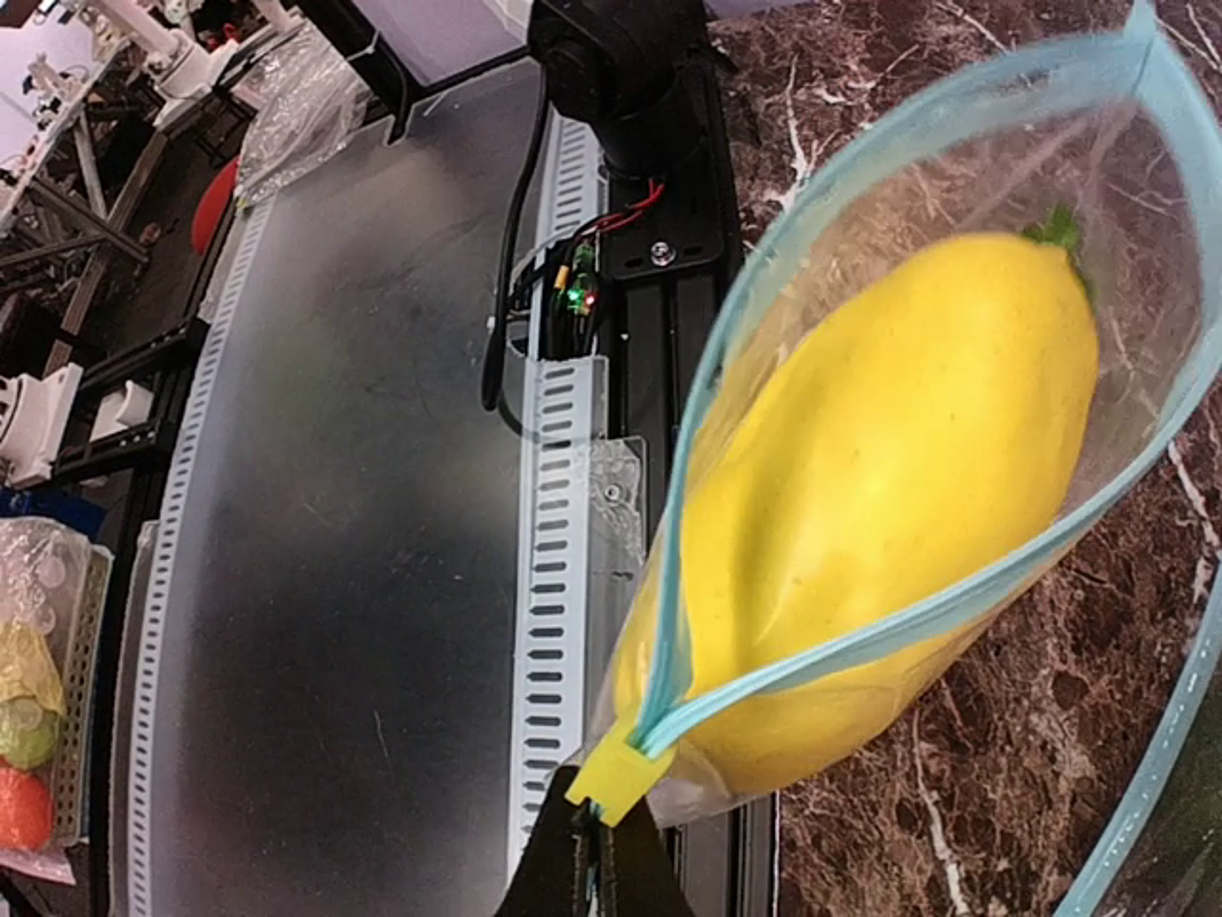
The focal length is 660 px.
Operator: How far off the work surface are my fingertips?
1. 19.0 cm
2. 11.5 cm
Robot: 1
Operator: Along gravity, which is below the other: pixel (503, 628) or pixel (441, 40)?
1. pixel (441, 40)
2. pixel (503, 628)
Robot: 2
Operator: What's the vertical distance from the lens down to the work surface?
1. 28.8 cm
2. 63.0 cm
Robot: 1
